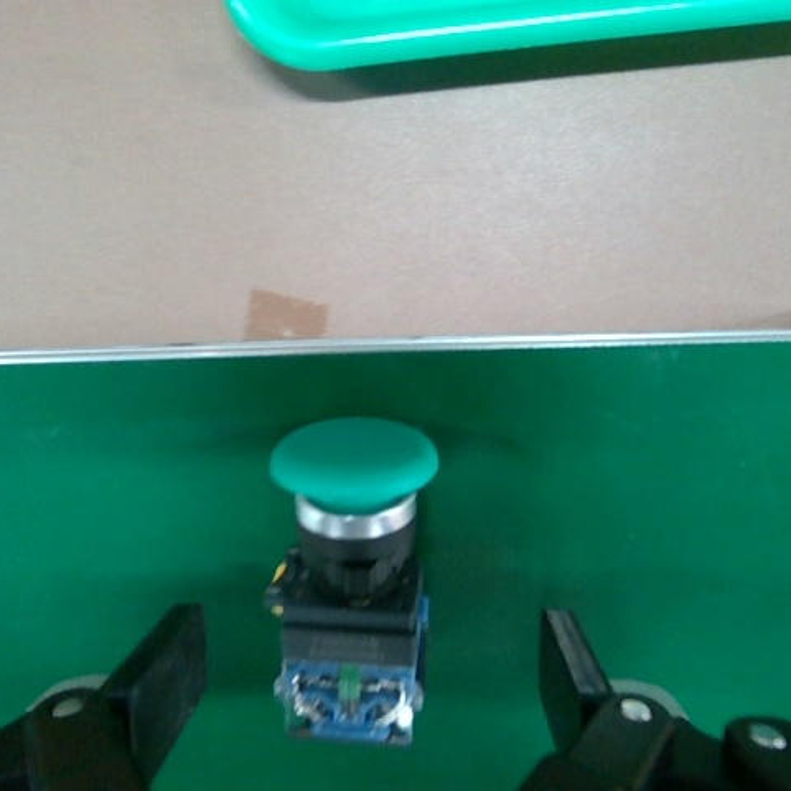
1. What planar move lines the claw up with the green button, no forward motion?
Left by 0.5 centimeters / up by 4.6 centimeters.
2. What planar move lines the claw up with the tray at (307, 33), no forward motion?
Left by 2.3 centimeters / up by 16.7 centimeters.
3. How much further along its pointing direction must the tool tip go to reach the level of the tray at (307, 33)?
Roughly 5.0 centimeters.
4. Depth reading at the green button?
Roughly 14.5 centimeters.
